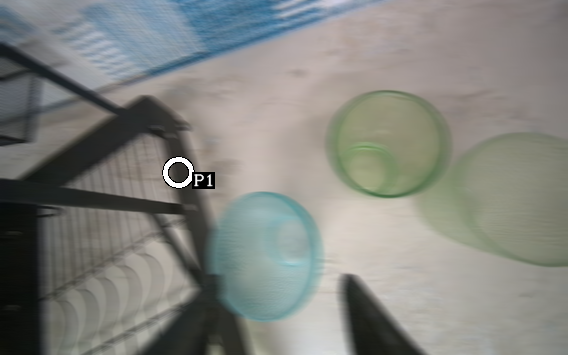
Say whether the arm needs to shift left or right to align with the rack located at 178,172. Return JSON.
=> {"value": "left"}
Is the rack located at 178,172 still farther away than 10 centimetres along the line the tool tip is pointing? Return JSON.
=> {"value": true}
